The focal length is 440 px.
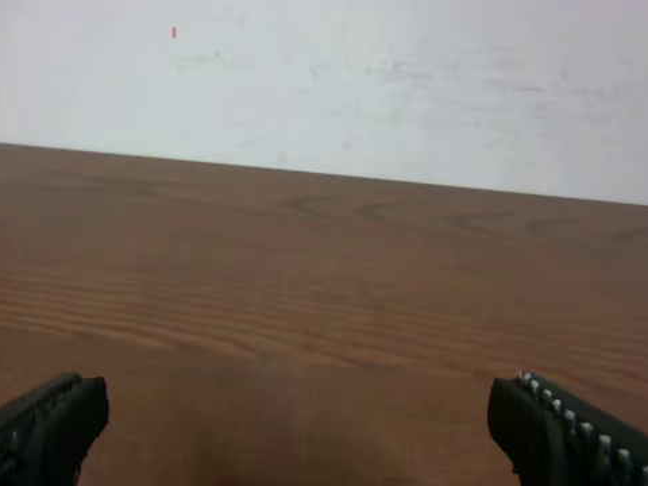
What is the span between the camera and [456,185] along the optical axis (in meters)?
0.622

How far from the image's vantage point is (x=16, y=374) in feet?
0.925

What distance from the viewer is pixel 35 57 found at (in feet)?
1.781

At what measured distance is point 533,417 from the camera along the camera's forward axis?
8.0cm

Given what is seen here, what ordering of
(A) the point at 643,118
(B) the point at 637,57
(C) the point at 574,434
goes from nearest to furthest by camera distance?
1. (C) the point at 574,434
2. (B) the point at 637,57
3. (A) the point at 643,118

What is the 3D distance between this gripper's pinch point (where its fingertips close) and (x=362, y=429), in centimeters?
20.5

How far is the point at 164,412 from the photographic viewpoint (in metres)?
0.272

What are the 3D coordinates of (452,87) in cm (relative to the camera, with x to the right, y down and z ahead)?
(16.0, -19.5, 55.6)

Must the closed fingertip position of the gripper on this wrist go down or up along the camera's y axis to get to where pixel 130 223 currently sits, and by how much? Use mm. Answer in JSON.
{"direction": "up", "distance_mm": 55}

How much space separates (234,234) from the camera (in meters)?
0.461

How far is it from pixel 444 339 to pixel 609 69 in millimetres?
422

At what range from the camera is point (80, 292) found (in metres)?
0.357

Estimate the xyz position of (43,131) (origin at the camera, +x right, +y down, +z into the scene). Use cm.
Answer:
(-39.4, -15.7, 59.2)

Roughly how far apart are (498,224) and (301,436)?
1.245ft

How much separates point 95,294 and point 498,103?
512mm

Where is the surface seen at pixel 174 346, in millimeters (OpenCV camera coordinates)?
(-111, 77, 320)

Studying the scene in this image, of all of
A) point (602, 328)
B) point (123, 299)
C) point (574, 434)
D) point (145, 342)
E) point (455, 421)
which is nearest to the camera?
point (574, 434)

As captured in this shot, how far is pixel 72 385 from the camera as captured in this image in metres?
0.081

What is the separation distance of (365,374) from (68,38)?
0.542 m

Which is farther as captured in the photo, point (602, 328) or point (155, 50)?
point (155, 50)

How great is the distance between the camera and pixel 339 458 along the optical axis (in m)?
0.261

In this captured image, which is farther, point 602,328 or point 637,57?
point 637,57

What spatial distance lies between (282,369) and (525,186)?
1.534ft

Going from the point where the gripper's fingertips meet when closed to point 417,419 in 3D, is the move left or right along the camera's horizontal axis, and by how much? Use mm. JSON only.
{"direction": "right", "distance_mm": 67}

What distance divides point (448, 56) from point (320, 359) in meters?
0.409

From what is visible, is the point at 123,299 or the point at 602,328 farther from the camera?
the point at 602,328

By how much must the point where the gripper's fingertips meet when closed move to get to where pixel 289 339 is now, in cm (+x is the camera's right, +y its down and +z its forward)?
(-2.1, 4.1, 24.4)
